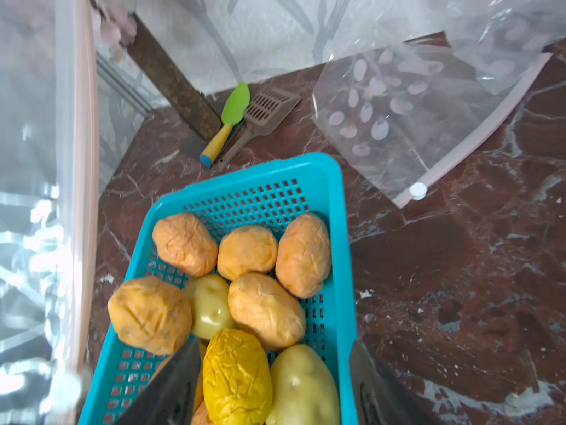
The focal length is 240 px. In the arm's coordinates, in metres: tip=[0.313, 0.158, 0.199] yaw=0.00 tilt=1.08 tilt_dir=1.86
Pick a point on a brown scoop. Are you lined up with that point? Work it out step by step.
Brown scoop: pixel (272, 103)
Spot straight below the gripper: (362, 363)
Error right in the image ≈ -0.086 m
Error up in the image ≈ 0.391 m
Image right, in the arm's axes = (cos(yaw), sin(yaw)) = (cos(0.00), sin(0.00)) = (1.000, 0.000)
Image up, in the arm's axes = (-sin(yaw), cos(yaw)) = (0.000, 1.000)
Move = error right × image right + error up × image up = -0.086 × (1.000, 0.000) + 0.391 × (0.000, 1.000) = (-0.086, 0.391) m
Target = tip + move = (0.313, 0.158) + (-0.086, 0.391) = (0.227, 0.549) m
Length of the move = √((-0.086)² + 0.391²) = 0.400 m
Lined up (within 0.02 m)? 0.400 ≥ 0.02, so no
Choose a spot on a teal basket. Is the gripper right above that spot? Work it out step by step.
Teal basket: pixel (263, 195)
Spot straight below the gripper: (362, 363)
Error right in the image ≈ -0.071 m
Error up in the image ≈ 0.160 m
Image right, in the arm's axes = (cos(yaw), sin(yaw)) = (cos(0.00), sin(0.00)) = (1.000, 0.000)
Image up, in the arm's axes = (-sin(yaw), cos(yaw)) = (0.000, 1.000)
Move = error right × image right + error up × image up = -0.071 × (1.000, 0.000) + 0.160 × (0.000, 1.000) = (-0.071, 0.160) m
Target = tip + move = (0.313, 0.158) + (-0.071, 0.160) = (0.242, 0.318) m
Length of the move = √((-0.071)² + 0.160²) = 0.175 m
Lined up (within 0.02 m)? 0.175 ≥ 0.02, so no
